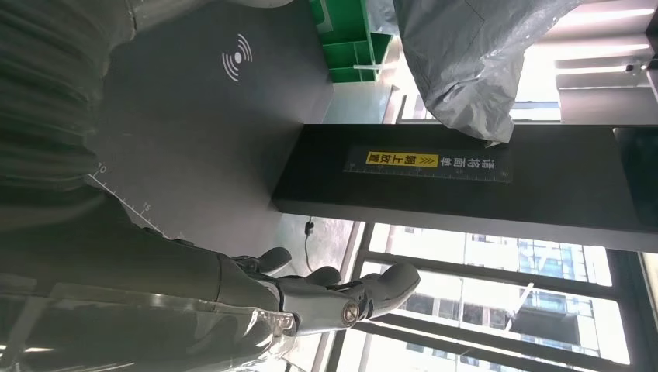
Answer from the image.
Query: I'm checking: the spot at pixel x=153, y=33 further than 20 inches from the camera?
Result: No
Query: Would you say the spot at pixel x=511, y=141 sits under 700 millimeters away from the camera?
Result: Yes
